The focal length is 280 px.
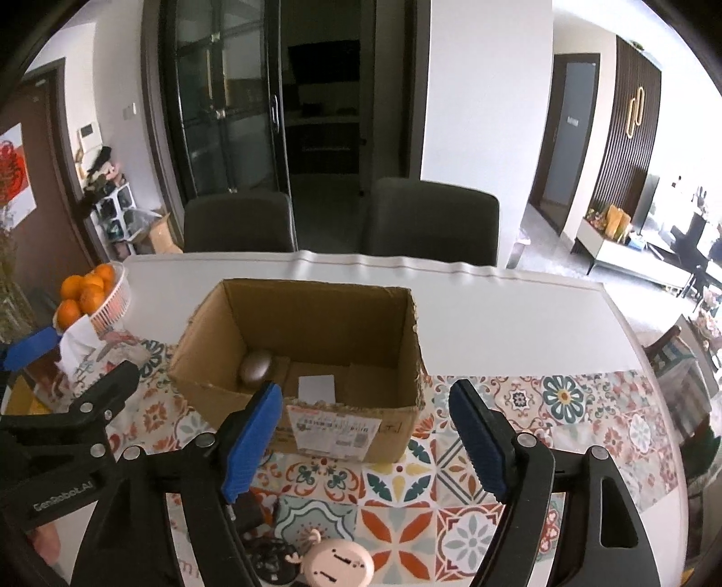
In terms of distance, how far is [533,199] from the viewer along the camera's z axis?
9.702 feet

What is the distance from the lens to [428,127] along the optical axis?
1.053 m

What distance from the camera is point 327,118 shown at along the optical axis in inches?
99.50

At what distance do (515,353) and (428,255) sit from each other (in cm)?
40.8

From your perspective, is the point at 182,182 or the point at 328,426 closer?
the point at 328,426

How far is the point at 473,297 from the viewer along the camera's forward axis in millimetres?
524

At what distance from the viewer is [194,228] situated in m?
0.667

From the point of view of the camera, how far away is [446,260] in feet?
2.452

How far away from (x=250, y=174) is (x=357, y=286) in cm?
149.6

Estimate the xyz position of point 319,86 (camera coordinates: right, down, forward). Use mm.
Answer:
(-488, -2415, 2247)

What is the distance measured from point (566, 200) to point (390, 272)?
3.499 meters

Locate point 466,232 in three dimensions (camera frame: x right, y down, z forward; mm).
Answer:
(279, -217, 712)

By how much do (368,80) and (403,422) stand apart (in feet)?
5.189

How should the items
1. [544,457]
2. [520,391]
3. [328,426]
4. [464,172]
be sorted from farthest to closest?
[464,172]
[520,391]
[328,426]
[544,457]

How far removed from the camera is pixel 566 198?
2633mm

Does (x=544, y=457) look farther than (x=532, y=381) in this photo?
No

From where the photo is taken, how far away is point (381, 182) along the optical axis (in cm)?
70.4

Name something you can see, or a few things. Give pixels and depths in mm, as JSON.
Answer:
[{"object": "white card", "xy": [316, 389], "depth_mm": 356}, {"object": "open cardboard box", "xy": [343, 434], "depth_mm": 232}]
